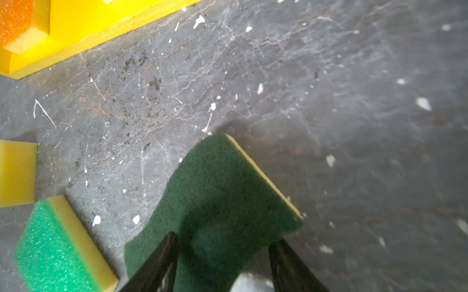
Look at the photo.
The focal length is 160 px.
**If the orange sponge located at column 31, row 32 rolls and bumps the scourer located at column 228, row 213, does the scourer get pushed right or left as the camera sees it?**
right

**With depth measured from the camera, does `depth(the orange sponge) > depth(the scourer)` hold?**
yes

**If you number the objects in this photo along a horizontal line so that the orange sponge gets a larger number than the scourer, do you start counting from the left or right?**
right

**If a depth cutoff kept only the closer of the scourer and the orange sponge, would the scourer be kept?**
yes

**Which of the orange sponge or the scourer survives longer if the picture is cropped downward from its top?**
the scourer

